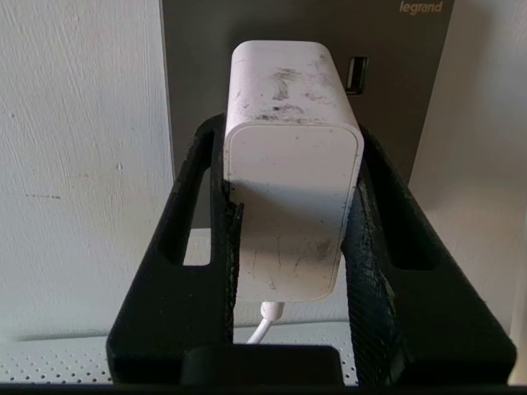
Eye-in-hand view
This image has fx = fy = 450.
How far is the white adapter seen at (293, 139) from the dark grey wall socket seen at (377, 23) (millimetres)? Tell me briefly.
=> 60 millimeters or so.
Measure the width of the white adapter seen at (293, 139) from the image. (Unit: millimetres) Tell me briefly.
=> Just about 29 millimeters.
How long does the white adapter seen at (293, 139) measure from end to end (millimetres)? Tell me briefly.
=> I'd say 70 millimeters.
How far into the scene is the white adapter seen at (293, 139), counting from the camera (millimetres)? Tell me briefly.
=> Approximately 95 millimeters.
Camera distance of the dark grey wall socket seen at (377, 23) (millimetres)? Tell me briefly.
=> 133 millimeters, roughly.
